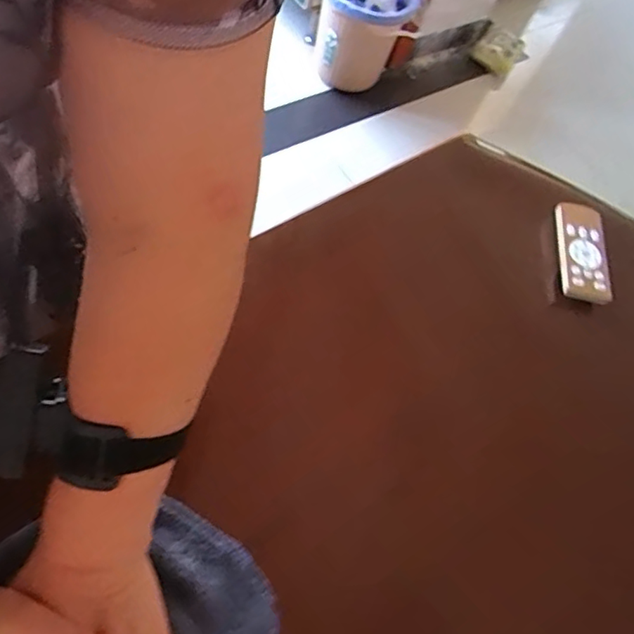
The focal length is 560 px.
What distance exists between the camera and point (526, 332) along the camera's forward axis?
0.56m

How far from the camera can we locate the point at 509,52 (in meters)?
1.86

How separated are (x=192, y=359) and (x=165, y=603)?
17.8 cm

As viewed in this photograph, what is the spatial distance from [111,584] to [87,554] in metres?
0.02

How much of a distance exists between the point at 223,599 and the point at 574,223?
0.48 m

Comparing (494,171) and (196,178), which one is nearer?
(196,178)

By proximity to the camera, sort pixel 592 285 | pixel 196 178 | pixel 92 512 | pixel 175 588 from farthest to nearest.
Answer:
1. pixel 592 285
2. pixel 175 588
3. pixel 92 512
4. pixel 196 178

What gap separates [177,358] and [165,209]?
0.226ft

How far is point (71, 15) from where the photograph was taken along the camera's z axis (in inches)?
6.98

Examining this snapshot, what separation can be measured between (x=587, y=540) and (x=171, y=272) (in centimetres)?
65.1

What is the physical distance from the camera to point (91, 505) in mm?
305

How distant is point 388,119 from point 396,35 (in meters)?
0.23

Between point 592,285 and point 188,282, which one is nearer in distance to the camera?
point 188,282

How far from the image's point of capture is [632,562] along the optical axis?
645 millimetres

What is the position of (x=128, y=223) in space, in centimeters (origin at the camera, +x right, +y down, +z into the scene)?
(-8.2, -4.0, 24.1)

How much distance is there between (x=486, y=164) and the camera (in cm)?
61.4

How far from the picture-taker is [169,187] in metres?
0.22

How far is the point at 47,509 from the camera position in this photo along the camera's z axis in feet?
1.01

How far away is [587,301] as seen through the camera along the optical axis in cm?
53.7

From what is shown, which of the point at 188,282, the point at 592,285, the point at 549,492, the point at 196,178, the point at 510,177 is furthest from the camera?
the point at 549,492

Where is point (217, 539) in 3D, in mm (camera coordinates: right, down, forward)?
(-66, 148, 370)

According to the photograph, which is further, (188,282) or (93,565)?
(93,565)

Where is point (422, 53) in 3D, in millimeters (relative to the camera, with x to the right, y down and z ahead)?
(347, -870, 1831)
